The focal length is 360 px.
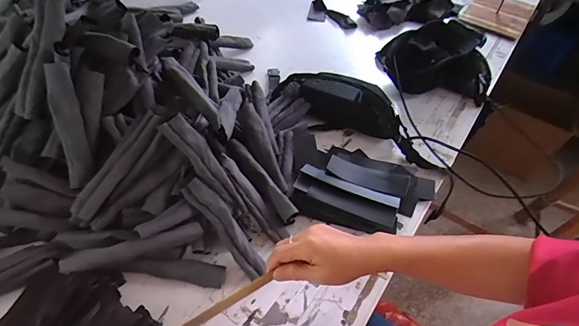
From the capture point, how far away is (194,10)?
1024 millimetres

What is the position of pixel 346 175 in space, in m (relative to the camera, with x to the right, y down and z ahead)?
(0.107, 0.023, 0.672)

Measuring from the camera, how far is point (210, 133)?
2.009 ft

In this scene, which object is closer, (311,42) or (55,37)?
(55,37)

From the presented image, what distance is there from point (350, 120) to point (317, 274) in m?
0.42

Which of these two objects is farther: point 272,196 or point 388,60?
point 388,60

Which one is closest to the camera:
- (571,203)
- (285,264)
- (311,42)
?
(285,264)

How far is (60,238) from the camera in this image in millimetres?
539

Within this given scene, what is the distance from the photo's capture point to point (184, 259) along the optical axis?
564mm

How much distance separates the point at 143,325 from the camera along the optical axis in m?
0.48

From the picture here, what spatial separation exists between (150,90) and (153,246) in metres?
0.25

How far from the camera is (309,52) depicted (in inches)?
48.81

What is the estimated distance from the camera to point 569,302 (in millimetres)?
289

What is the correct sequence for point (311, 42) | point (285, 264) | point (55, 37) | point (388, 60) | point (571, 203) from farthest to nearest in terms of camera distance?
point (571, 203) → point (311, 42) → point (388, 60) → point (55, 37) → point (285, 264)

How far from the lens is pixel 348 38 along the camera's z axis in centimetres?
108.6

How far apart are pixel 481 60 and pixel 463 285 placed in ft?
2.27

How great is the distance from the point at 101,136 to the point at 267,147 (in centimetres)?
26.7

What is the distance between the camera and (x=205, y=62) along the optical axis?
72.9cm

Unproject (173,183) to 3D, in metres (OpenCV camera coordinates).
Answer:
(-0.183, 0.033, 0.566)

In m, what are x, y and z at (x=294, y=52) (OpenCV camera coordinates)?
(0.019, -0.397, 1.289)

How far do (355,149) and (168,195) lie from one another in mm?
404

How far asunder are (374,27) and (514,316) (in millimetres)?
939

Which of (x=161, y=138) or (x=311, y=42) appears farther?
(x=311, y=42)
